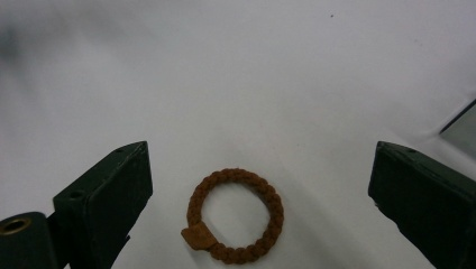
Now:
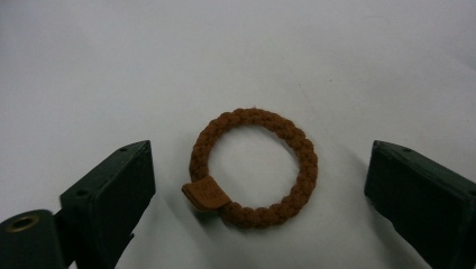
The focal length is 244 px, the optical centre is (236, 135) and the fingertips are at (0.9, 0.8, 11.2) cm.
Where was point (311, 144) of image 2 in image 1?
[279, 198]
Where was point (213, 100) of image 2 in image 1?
[207, 159]
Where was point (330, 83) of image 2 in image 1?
[297, 147]
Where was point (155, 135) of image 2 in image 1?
[160, 185]
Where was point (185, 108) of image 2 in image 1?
[185, 165]
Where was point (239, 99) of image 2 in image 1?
[226, 159]
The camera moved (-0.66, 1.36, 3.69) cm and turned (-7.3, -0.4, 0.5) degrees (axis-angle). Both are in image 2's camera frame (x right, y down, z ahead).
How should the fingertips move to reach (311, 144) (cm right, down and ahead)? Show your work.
Match in image 1: (279, 198)
Lens distortion: small
Corrected for the turn = (279, 198) rotated by (7.3, 0.4, -0.5) degrees = (280, 165)
Parallax in x = 280 - 311 = -31 px
Pixels from centre = 280 - 236 = 44 px
Depth = (focal length * move right - pixels from centre * move ahead) / parallax = (244 * (-0.66) - 44 * 3.69) / (-31) = (-161.04 - 162.36) / (-31) = -323.4 / (-31) = 10.4 cm
Right of the camera = (x - centre x) * depth / focal length = (311 - 236) * 10.4 / 244 = 3.2 cm
Down from the camera = (y - centre y) * depth / focal length = (144 - 135) * 10.4 / 244 = 0.4 cm
Offset = (right, down, depth) - fingertips = (3.2, 0.4, 10.4) - (0.9, 0.8, 11.2) = (2.3, -0.4, -0.8) cm
If I closed now, would that point be between the fingertips? maybe
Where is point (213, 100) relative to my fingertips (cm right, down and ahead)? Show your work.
Match in image 1: (207, 159)
Lens distortion: small
Corrected for the turn = (207, 159) rotated by (7.3, 0.4, -0.5) degrees = (209, 128)
Parallax in y = 128 - 100 = 28 px
Pixels from centre = 128 - 135 = -7 px
Depth = (focal length * move down - pixels from centre * move ahead) / parallax = (244 * 1.36 - (-7) * 3.69) / 28 = (331.84 - (-25.83)) / 28 = 357.67 / 28 = 12.8 cm
Right of the camera = (x - centre x) * depth / focal length = (213 - 236) * 12.8 / 244 = -1.2 cm
Down from the camera = (y - centre y) * depth / focal length = (100 - 135) * 12.8 / 244 = -1.8 cm
Offset = (right, down, depth) - fingertips = (-1.2, -1.8, 12.8) - (0.9, 0.8, 11.2) = (-2.1, -2.6, 1.6) cm
If I closed now, would that point be between the fingertips? no
